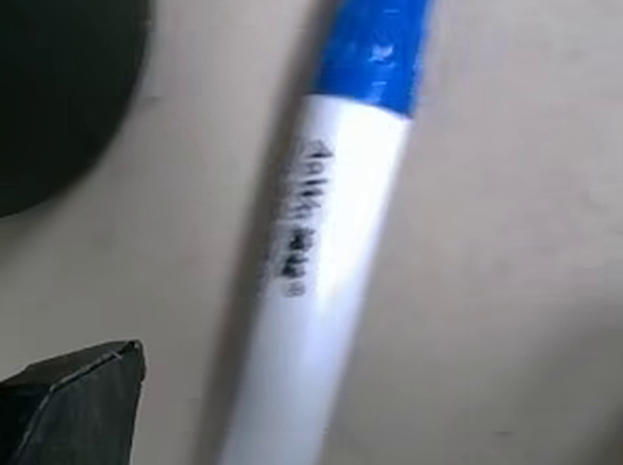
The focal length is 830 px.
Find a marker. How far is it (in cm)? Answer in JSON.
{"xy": [357, 118], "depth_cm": 10.3}
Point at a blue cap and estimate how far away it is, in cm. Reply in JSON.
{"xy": [370, 59], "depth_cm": 10.3}
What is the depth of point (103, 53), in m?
0.11
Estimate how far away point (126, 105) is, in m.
0.12
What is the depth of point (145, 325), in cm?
11.8
